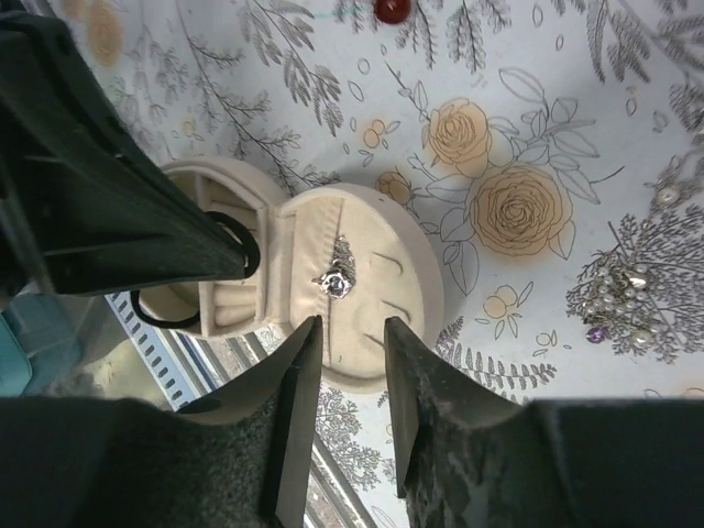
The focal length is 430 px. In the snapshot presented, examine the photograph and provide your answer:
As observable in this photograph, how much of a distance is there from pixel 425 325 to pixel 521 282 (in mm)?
46

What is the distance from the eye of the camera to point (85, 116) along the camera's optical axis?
16.4cm

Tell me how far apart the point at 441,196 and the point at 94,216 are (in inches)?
5.82

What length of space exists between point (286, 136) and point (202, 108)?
6.5cm

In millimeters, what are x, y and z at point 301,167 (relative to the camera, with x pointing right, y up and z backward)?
(-29, 54, -230)

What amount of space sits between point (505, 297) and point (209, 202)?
0.146m

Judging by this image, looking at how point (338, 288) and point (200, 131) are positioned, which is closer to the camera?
point (338, 288)

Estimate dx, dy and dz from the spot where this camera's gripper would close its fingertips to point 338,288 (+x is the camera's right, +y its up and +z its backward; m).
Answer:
(-0.008, 0.009, -0.059)

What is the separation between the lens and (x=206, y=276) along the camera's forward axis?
20.1cm

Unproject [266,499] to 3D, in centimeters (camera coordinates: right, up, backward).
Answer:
(-1.4, -3.6, -6.6)

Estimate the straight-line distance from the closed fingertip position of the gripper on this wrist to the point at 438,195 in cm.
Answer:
7.9

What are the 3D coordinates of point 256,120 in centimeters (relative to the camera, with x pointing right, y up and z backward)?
(-5.5, 8.2, -23.8)

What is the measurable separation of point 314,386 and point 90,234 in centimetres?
12.7

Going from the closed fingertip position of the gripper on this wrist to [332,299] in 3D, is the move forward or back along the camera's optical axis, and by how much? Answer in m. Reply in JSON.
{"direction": "forward", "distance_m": 0.065}

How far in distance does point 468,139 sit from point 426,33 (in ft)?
0.156

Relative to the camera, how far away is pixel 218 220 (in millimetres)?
205

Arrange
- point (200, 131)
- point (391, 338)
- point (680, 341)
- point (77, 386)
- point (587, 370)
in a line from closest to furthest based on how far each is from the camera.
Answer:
point (391, 338) → point (680, 341) → point (587, 370) → point (200, 131) → point (77, 386)

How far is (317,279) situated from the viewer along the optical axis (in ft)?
0.707

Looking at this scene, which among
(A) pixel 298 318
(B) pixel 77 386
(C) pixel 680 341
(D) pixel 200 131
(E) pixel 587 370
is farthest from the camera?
(B) pixel 77 386

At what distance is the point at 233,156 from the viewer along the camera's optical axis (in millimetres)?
254

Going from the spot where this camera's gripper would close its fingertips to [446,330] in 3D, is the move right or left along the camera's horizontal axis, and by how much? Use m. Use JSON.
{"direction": "right", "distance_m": 0.045}

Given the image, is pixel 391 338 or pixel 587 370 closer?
pixel 391 338

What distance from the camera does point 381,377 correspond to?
0.201 metres

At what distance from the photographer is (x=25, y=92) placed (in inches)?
5.49

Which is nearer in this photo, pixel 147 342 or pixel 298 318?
pixel 298 318

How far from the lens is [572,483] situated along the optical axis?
0.030m

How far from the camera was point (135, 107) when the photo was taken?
288 mm
